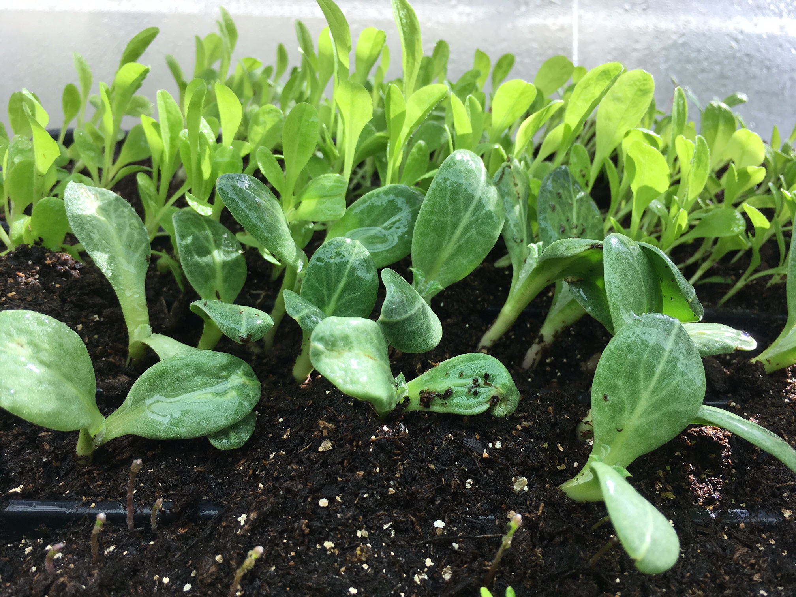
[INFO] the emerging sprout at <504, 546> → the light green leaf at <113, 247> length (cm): 11.1
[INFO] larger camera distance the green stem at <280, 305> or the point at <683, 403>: green stem at <280, 305>
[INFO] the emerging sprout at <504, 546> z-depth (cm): 12.1
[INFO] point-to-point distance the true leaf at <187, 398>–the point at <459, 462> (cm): 5.9
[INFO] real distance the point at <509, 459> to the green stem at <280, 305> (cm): 7.0
